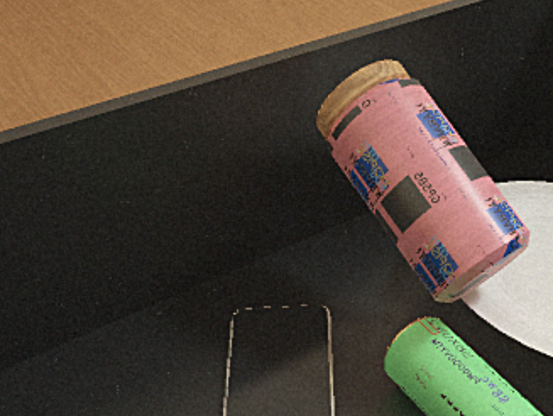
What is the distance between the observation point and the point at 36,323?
1.795 feet

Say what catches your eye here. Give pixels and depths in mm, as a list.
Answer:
- can (477, 410): 423 mm
- phone (278, 398): 497 mm
- jar (420, 180): 448 mm

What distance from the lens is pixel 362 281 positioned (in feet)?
1.949

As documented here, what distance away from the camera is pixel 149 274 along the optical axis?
0.576m

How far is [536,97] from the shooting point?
708 mm

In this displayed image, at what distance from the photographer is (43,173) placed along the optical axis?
1.620 feet

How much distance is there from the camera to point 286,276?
0.607 m

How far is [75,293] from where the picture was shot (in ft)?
1.807

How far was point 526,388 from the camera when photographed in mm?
491
